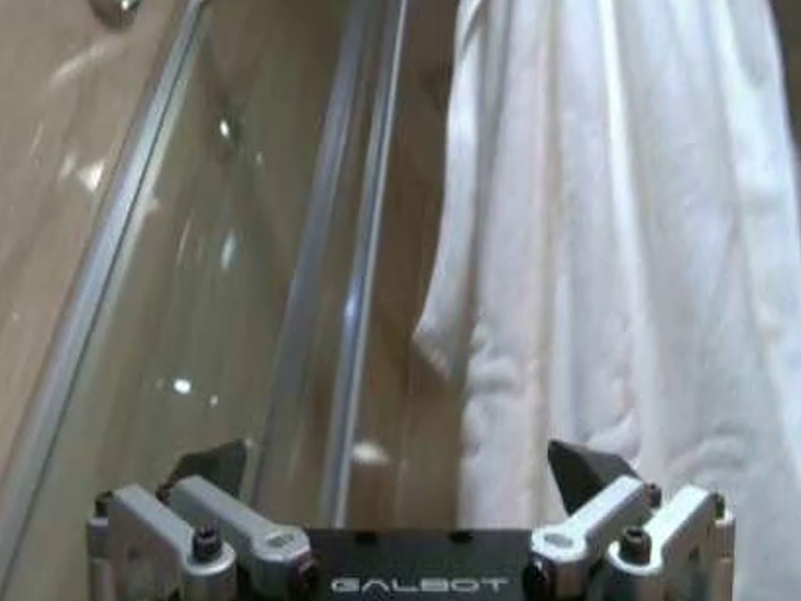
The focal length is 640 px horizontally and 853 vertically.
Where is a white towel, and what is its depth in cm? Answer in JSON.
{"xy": [619, 305], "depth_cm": 45.8}
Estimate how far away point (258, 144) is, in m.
1.149
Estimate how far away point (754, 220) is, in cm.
60.2
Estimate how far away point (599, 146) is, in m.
0.535
